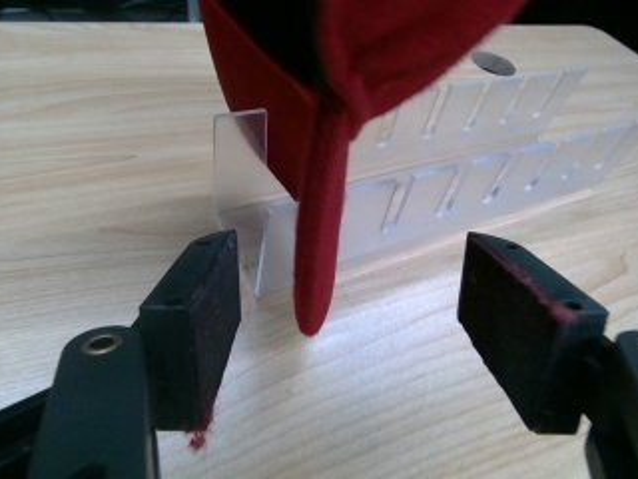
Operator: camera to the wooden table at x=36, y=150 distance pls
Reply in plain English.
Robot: The distance between the lens and the wooden table at x=36, y=150 is 25.8 cm.
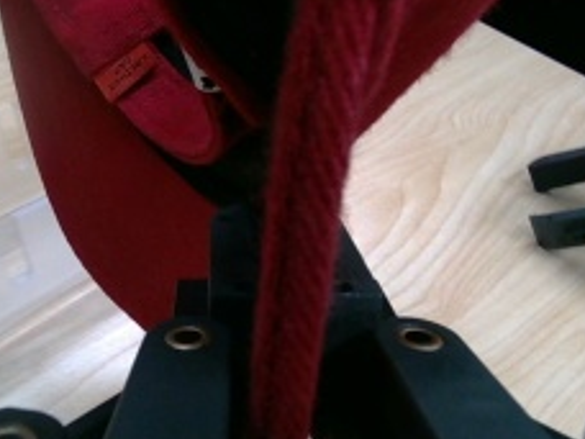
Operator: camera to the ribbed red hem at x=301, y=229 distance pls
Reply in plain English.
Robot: The distance between the lens and the ribbed red hem at x=301, y=229 is 6.1 cm.
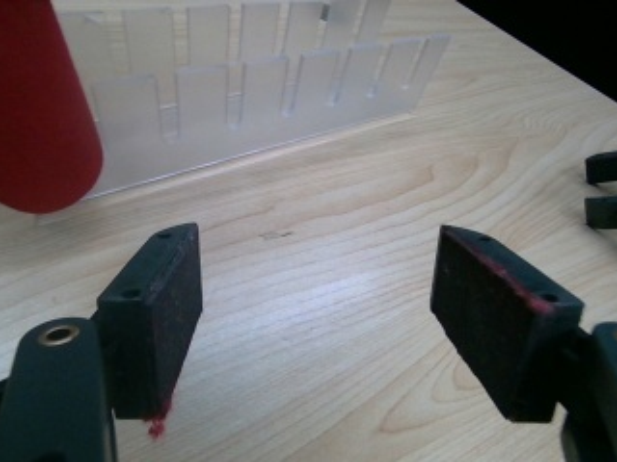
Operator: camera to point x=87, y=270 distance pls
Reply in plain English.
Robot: The distance between the lens and point x=87, y=270 is 18.6 cm.
